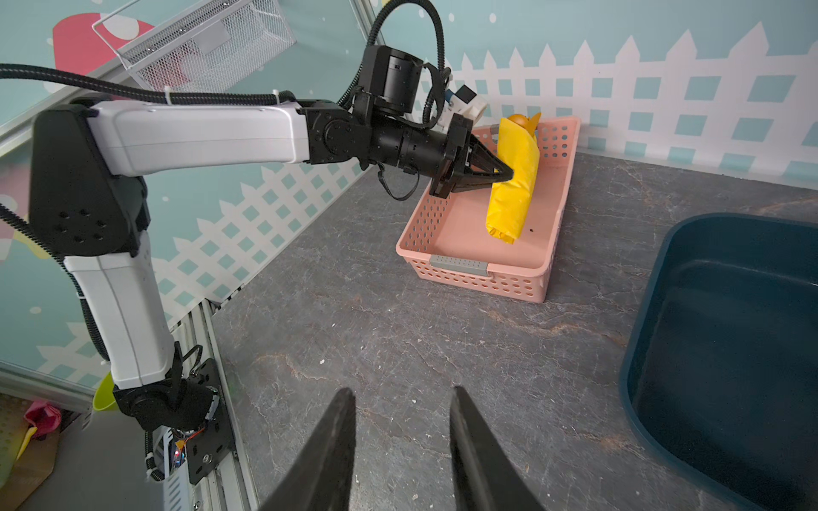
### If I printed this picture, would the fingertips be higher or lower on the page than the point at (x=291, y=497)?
Higher.

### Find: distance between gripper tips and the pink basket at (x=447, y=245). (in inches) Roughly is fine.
16 inches.

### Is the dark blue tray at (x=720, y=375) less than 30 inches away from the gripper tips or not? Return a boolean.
True

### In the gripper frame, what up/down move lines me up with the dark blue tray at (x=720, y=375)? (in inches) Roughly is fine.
Down by 5 inches.

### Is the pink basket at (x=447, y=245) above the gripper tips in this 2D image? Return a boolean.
True.

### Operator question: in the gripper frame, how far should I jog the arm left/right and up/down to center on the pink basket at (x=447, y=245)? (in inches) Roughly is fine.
Right by 3 inches, down by 6 inches.

